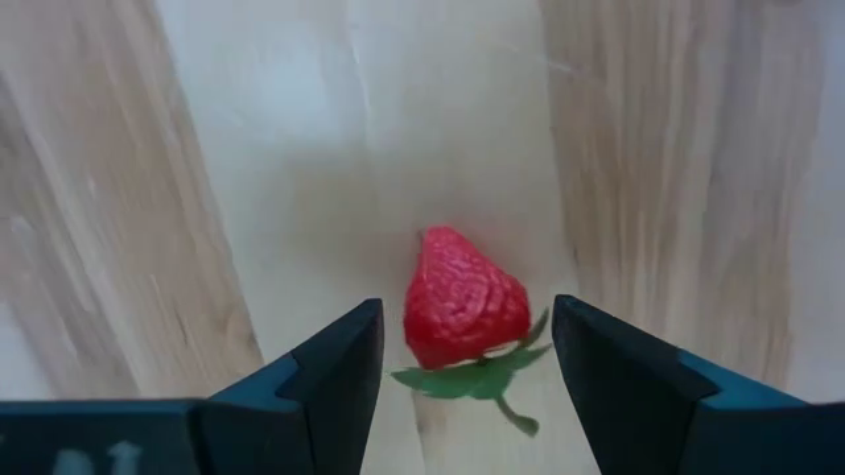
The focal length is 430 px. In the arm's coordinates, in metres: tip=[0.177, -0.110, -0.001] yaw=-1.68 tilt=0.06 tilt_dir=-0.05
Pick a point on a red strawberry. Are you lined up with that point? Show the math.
Red strawberry: at (460, 317)
Where the gripper would land: (466, 316)
Error right in the image ≈ -0.003 m
Error up in the image ≈ 0.007 m
Image right, in the arm's axes = (cos(yaw), sin(yaw)) = (cos(-1.68), sin(-1.68)) = (-0.109, -0.994)
Image up, in the arm's axes = (-sin(yaw), cos(yaw)) = (0.994, -0.109)
Move = error right × image right + error up × image up = -0.003 × (-0.109, -0.994) + 0.007 × (0.994, -0.109) = (0.007, 0.002) m
Target = tip + move = (0.177, -0.110) + (0.007, 0.002) = (0.184, -0.108) m
Length of the move = √(0.007² + 0.002²) = 0.007 m
Lined up (within 0.02 m)? 0.007 < 0.02, so yes
